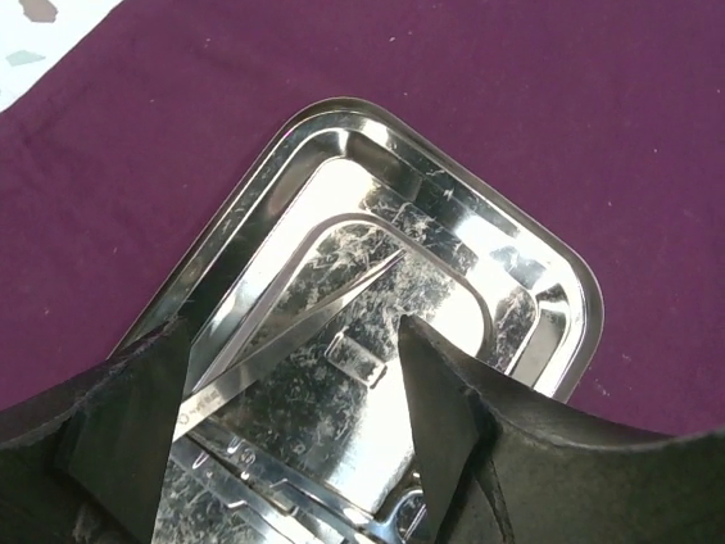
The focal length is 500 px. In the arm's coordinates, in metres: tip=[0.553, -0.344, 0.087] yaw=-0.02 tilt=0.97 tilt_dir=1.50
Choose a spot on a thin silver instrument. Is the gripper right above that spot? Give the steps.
Thin silver instrument: at (258, 363)
Spot straight below the gripper: (289, 317)
Error right in the image ≈ -0.012 m
Error up in the image ≈ -0.018 m
Image right, in the arm's axes = (cos(yaw), sin(yaw)) = (cos(-0.02), sin(-0.02)) = (1.000, -0.020)
Image up, in the arm's axes = (-sin(yaw), cos(yaw)) = (0.020, 1.000)
Move = error right × image right + error up × image up = -0.012 × (1.000, -0.020) + (-0.018) × (0.020, 1.000) = (-0.012, -0.018) m
Goal = tip + move = (0.553, -0.344) + (-0.012, -0.018) = (0.541, -0.362) m
Distance to move = √((-0.012)² + (-0.018)²) = 0.022 m
Lined up (within 0.02 m)? 0.022 ≥ 0.02, so no
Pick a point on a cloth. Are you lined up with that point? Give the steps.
Cloth: at (552, 55)
Spot straight below the gripper: (289, 317)
Error right in the image ≈ 0.124 m
Error up in the image ≈ 0.121 m
Image right, in the arm's axes = (cos(yaw), sin(yaw)) = (cos(-0.02), sin(-0.02)) = (1.000, -0.020)
Image up, in the arm's axes = (-sin(yaw), cos(yaw)) = (0.020, 1.000)
Move = error right × image right + error up × image up = 0.124 × (1.000, -0.020) + 0.121 × (0.020, 1.000) = (0.126, 0.119) m
Goal = tip + move = (0.553, -0.344) + (0.126, 0.119) = (0.679, -0.225) m
Distance to move = √(0.126² + 0.119²) = 0.173 m
Lined up (within 0.02 m)? 0.173 ≥ 0.02, so no
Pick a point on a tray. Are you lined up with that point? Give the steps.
Tray: at (347, 190)
Spot straight below the gripper: (289, 317)
Error right in the image ≈ 0.025 m
Error up in the image ≈ 0.055 m
Image right, in the arm's axes = (cos(yaw), sin(yaw)) = (cos(-0.02), sin(-0.02)) = (1.000, -0.020)
Image up, in the arm's axes = (-sin(yaw), cos(yaw)) = (0.020, 1.000)
Move = error right × image right + error up × image up = 0.025 × (1.000, -0.020) + 0.055 × (0.020, 1.000) = (0.026, 0.054) m
Goal = tip + move = (0.553, -0.344) + (0.026, 0.054) = (0.579, -0.290) m
Distance to move = √(0.026² + 0.054²) = 0.060 m
Lined up (within 0.02 m)? 0.060 ≥ 0.02, so no
